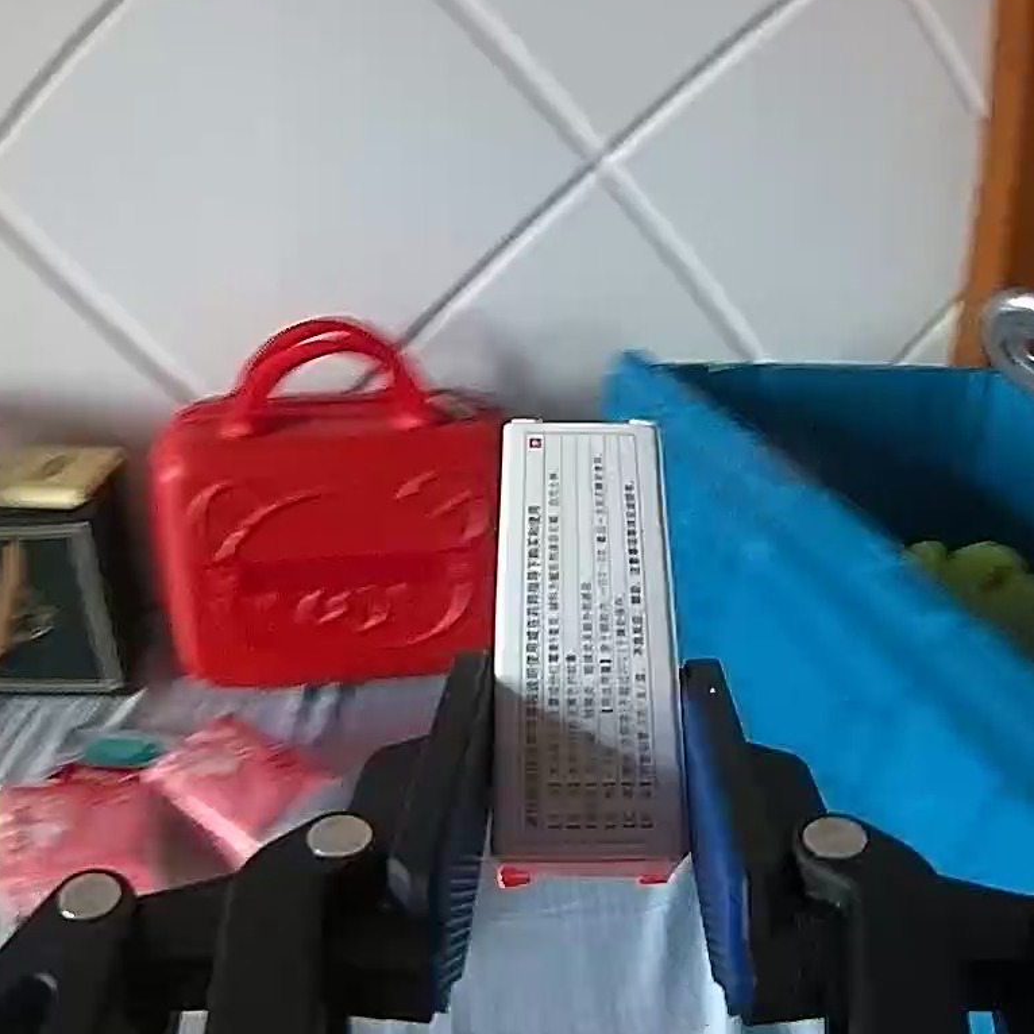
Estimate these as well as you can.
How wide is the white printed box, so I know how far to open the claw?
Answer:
approximately 0.025 metres
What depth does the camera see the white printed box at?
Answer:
approximately 0.103 metres
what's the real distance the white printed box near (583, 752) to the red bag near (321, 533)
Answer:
approximately 0.535 metres
